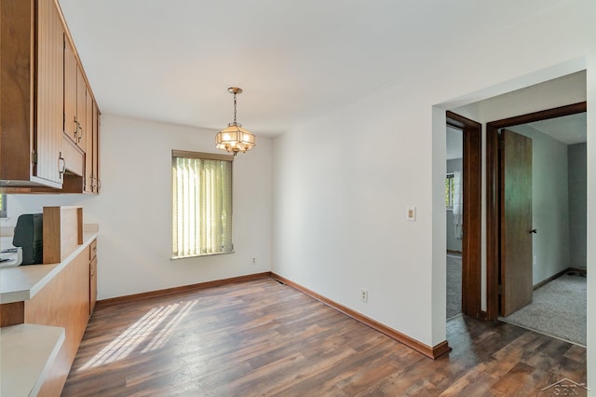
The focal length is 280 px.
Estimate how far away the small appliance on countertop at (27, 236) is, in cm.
179.0
